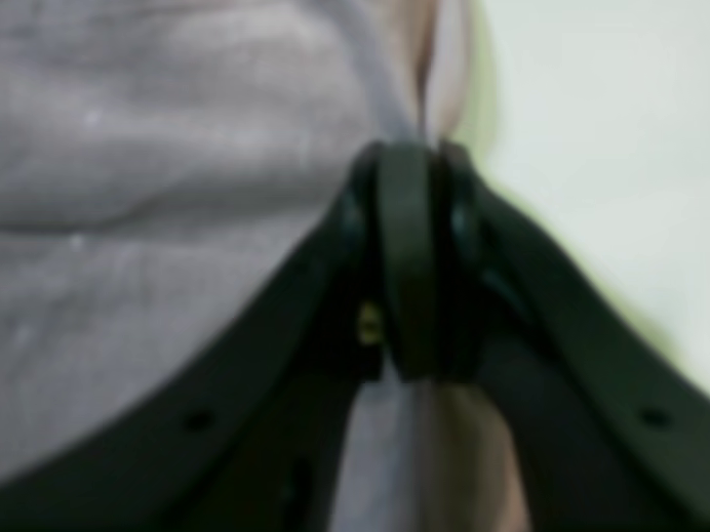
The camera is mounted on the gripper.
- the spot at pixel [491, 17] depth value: 11.3 cm
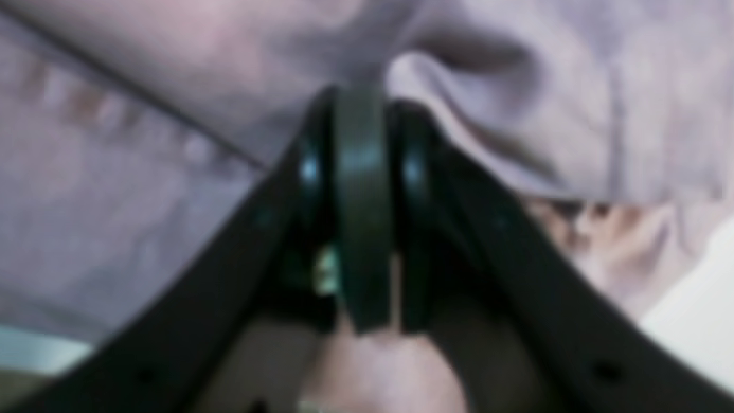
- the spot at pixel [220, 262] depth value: 7.7 cm
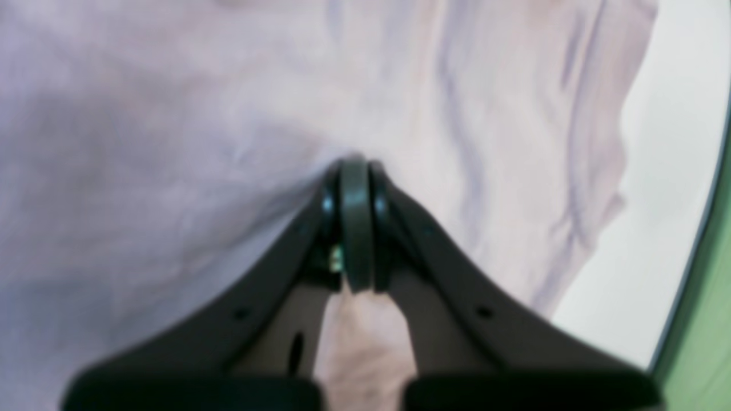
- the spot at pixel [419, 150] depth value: 12.2 cm
